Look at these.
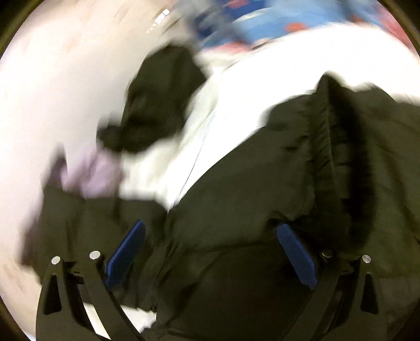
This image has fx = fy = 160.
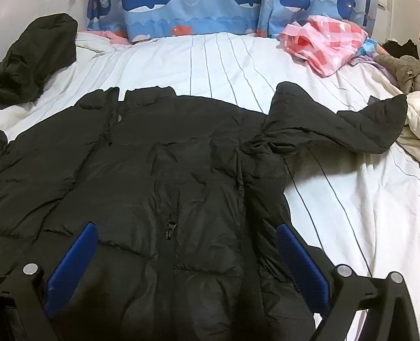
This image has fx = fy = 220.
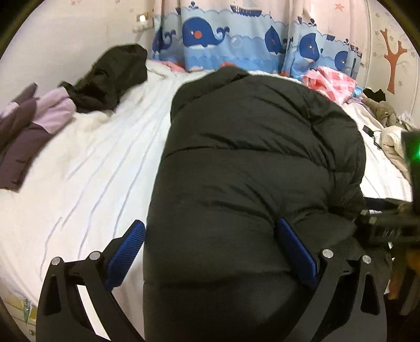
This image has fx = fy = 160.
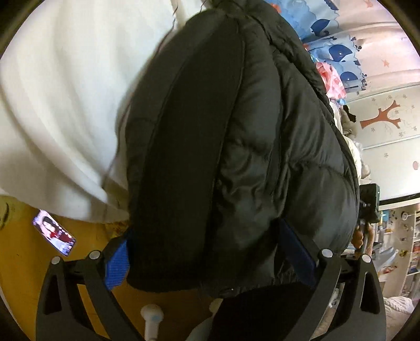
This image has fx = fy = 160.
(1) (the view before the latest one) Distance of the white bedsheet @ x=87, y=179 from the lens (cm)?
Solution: 25.9 cm
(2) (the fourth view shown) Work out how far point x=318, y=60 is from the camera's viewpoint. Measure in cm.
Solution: 75.1 cm
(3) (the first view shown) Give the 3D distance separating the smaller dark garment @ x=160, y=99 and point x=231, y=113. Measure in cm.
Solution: 20.9 cm
